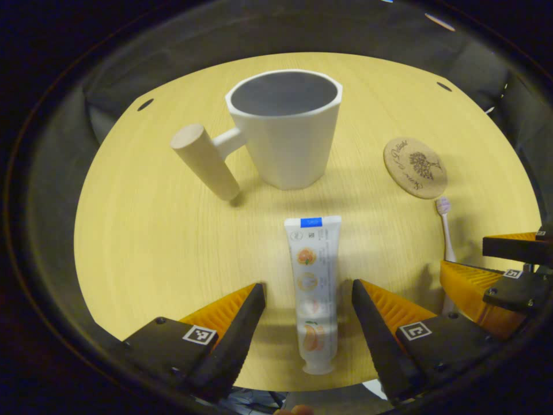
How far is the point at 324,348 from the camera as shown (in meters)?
0.109

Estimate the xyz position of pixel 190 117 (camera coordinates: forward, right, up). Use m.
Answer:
(0.272, -0.163, 0.182)

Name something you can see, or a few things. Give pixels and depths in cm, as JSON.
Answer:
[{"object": "empty cup", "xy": [284, 129], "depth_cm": 10.0}]

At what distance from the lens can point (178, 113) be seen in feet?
0.948

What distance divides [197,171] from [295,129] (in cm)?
7.1

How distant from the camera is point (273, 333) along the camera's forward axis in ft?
0.437

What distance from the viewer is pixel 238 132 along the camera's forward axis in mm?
115

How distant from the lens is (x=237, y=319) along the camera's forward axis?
0.301 ft

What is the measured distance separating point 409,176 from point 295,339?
0.749ft

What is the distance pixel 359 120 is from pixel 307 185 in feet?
0.476

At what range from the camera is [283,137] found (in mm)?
107

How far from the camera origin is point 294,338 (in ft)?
0.421

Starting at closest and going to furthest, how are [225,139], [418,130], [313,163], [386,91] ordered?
[225,139], [313,163], [418,130], [386,91]

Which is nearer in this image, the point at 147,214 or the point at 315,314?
the point at 315,314

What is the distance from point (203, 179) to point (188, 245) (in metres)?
0.093

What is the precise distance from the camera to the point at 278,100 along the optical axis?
0.463 feet

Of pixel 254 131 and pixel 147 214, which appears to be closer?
pixel 254 131

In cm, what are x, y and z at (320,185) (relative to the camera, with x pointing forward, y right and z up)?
(18.1, 4.4, 2.6)
